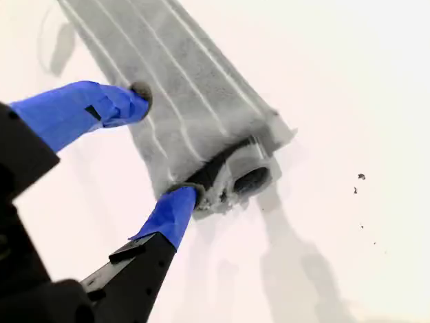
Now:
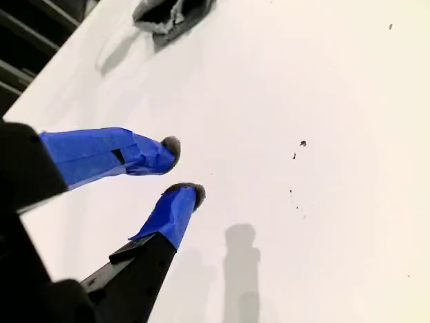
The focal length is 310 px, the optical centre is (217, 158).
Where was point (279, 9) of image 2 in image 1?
[283, 8]
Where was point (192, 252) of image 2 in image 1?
[270, 287]
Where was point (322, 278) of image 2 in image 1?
[413, 306]
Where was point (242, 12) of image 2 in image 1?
[233, 8]
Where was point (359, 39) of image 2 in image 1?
[398, 57]
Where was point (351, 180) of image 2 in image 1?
[423, 214]
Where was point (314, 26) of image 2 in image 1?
[336, 35]
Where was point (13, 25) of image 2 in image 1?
out of view
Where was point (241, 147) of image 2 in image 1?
[288, 179]
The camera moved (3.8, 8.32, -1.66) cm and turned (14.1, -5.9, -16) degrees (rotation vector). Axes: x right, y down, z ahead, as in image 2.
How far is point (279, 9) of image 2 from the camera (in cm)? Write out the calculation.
Same point in image 1: (283, 8)
Lens distortion: small
Without the rotation = (283, 8) rotated by (-14.1, 5.9, 16) degrees = (338, 116)
Shift in y = 116 - 9 = 107 px
Pixels from centre = 116 - 158 = -42 px
Depth = (focal length · move down - pixels from centre · move ahead) / shift = (310 · 8.32 - (-42) · (-1.66)) / 107 = (2579.2 - 69.72) / 107 = 2509.48 / 107 = 23.5 cm
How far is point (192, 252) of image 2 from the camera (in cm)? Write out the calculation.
Same point in image 1: (270, 287)
Lens distortion: small
Without the rotation = (270, 287) rotated by (-14.1, 5.9, 16) degrees = (258, 409)
Shift in y = 409 - 252 = 157 px
Pixels from centre = 409 - 158 = 251 px
Depth = (focal length · move down - pixels from centre · move ahead) / shift = (310 · 8.32 - 251 · (-1.66)) / 157 = (2579.2 - (-416.66)) / 157 = 2995.86 / 157 = 19.1 cm
